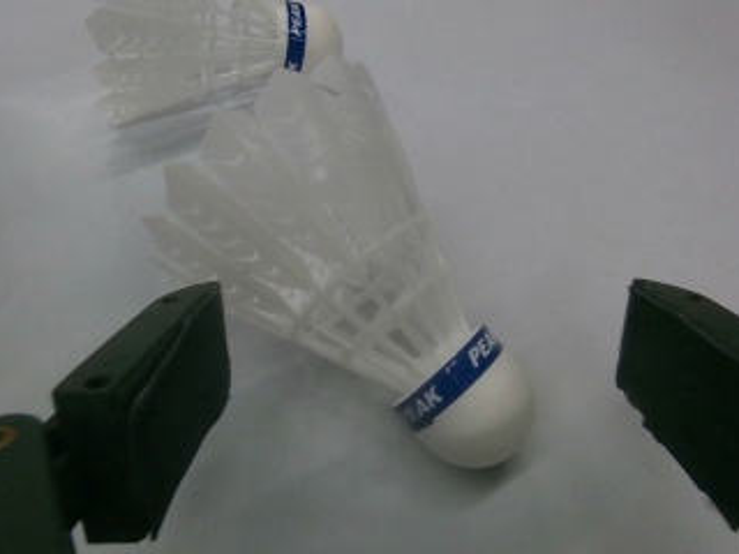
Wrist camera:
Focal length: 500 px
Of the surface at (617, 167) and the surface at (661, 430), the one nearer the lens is the surface at (661, 430).
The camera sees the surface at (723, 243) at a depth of 152mm.
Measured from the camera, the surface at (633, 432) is 116mm away.
